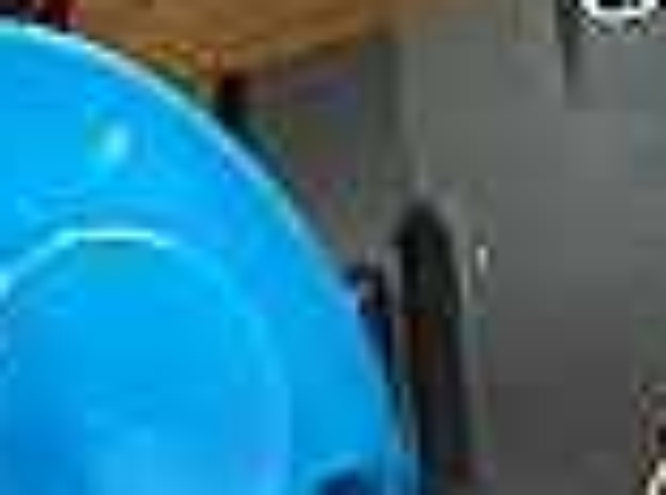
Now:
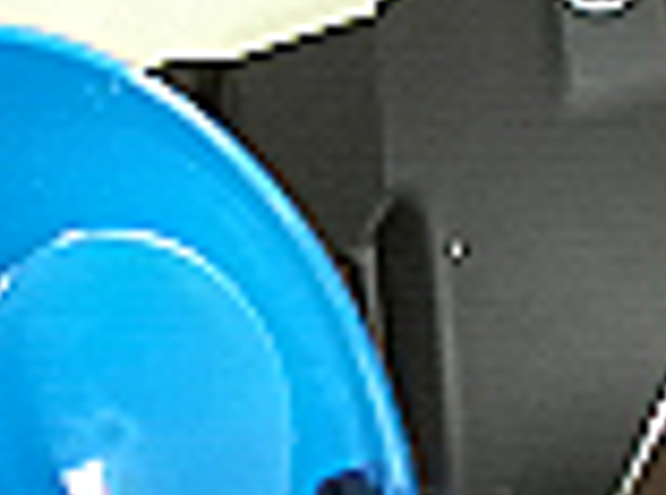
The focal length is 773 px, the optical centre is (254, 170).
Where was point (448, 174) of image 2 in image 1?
[469, 183]
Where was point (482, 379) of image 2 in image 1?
[506, 387]
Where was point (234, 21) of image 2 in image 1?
[250, 30]
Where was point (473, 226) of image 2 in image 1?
[496, 234]
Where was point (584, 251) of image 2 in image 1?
[607, 259]
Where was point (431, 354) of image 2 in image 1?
[454, 362]
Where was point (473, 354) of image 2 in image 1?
[497, 361]
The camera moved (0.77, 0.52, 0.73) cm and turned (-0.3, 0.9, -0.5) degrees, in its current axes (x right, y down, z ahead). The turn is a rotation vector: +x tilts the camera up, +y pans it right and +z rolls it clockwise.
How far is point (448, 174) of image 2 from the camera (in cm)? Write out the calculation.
In image 1: (469, 183)
Lens distortion: small
Corrected for the turn = (469, 183) rotated by (0.3, -0.9, 0.5) degrees = (456, 181)
Shift in x = 456 - 448 = 8 px, too small to triangulate
Depth by eye ≈ 54.6 cm
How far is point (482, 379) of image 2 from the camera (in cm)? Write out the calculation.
In image 1: (506, 387)
Lens distortion: small
Corrected for the turn = (506, 387) rotated by (0.3, -0.9, 0.5) degrees = (490, 384)
Shift in x = 490 - 482 = 8 px, too small to triangulate
Depth by eye ≈ 48.7 cm
